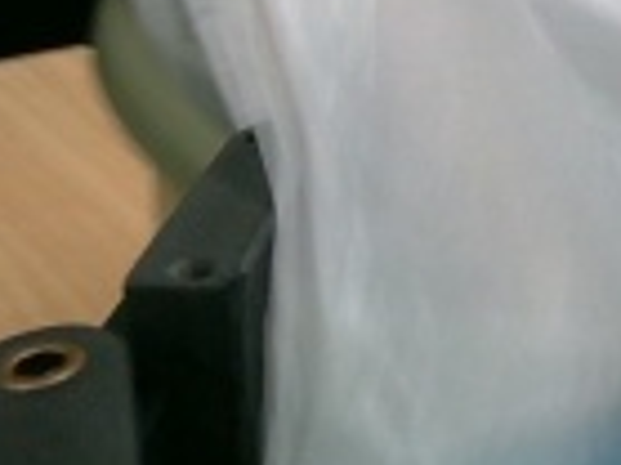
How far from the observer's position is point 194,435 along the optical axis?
76 mm

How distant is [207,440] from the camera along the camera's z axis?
76 mm

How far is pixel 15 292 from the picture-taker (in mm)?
437

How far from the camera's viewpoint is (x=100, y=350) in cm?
7.2

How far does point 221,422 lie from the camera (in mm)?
75
